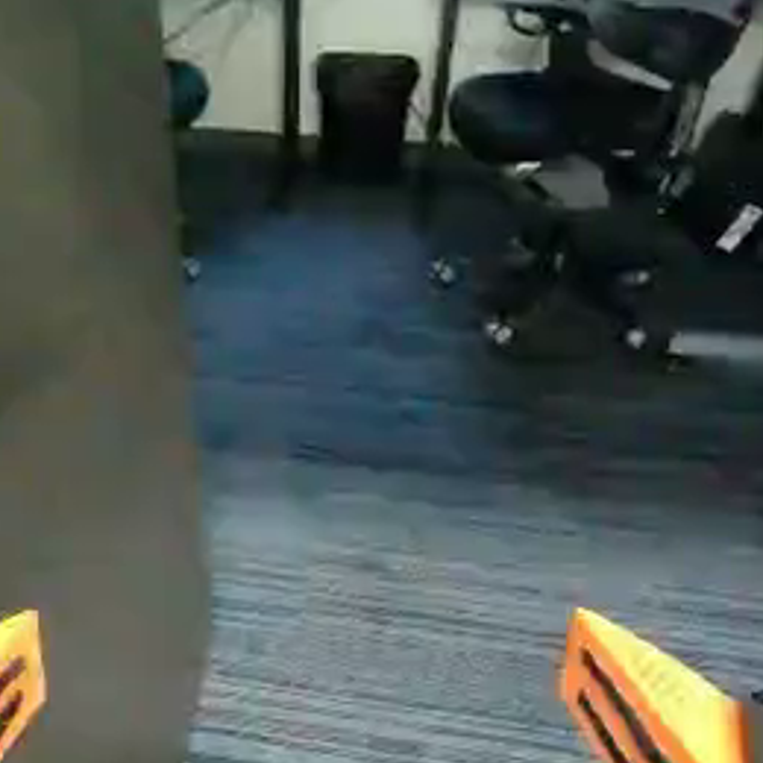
The black bin located at <368, 89> has a width of 0.3 metres.
In camera coordinates, the black bin located at <368, 89> has a depth of 2.5 metres.
